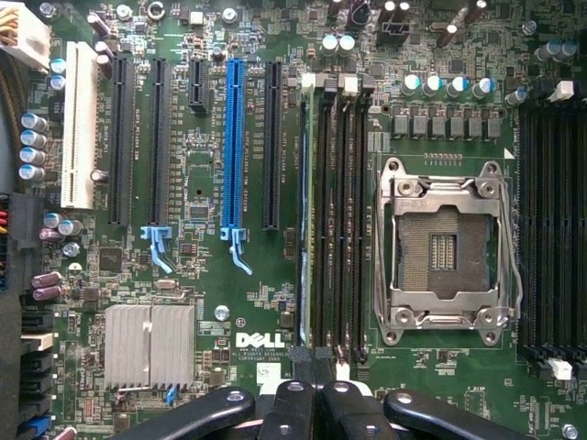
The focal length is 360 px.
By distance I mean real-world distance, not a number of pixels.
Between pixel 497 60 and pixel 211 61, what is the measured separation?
0.163 meters

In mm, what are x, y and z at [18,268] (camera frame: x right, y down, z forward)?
(-136, 22, 178)

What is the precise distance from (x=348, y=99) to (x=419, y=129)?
0.142 feet

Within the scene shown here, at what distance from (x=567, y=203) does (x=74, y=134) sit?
0.888 ft

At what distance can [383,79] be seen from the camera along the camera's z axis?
203mm

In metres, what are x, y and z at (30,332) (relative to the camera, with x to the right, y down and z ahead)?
(-0.140, 0.058, 0.191)

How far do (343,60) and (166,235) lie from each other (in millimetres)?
138

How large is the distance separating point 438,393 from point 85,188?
0.728 feet

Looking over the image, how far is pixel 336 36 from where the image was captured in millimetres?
203

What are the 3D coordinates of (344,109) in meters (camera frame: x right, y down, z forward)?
(0.028, -0.063, 0.197)

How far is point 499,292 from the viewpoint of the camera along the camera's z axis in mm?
198

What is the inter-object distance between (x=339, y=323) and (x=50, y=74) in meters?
0.209

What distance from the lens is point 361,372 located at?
0.643ft

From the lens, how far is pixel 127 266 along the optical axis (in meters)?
0.196

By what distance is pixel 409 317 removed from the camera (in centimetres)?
19.4

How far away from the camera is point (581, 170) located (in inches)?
8.03

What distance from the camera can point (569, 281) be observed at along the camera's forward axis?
0.201 metres

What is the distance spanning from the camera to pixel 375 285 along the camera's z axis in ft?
0.648
